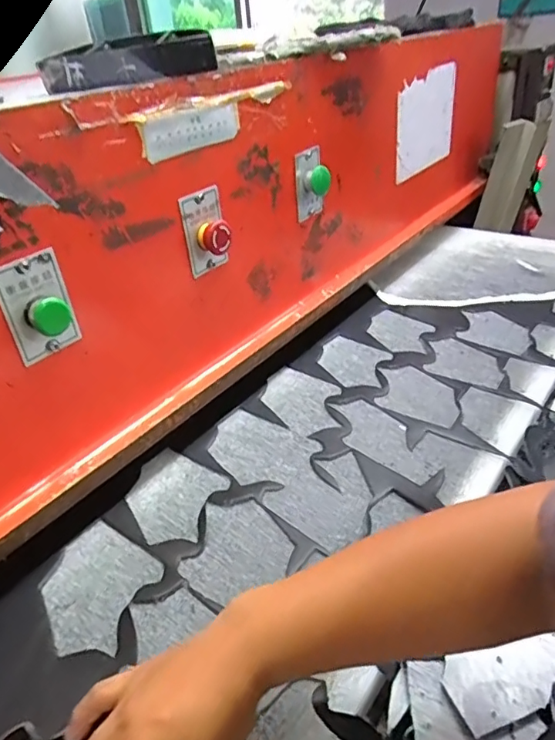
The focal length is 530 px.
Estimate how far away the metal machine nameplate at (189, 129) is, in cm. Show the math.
Opposite edges: (142, 144), (238, 114)
Physical span ≈ 10.3 cm
Span in pixels = sqrt((238 - 142)^2 + (144 - 114)^2) = 101 px
Distance = focal length * physical span / span in pixels = 530 * 10.3 / 101 = 54.0 cm
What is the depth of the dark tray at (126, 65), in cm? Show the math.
Opposite edges: (40, 76), (214, 46)
Physical span ≈ 17.7 cm
Span in pixels = sqrt((214 - 40)^2 + (76 - 46)^2) = 177 px
Distance = focal length * physical span / span in pixels = 530 * 17.7 / 177 = 53.0 cm
